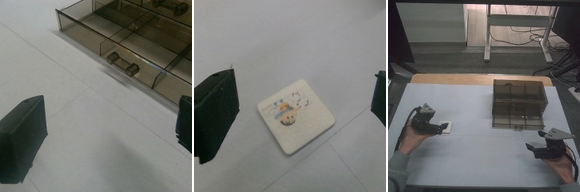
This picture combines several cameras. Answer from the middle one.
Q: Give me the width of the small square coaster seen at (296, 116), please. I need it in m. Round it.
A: 0.06 m.
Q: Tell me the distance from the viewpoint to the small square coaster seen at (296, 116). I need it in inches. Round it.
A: 6 in.
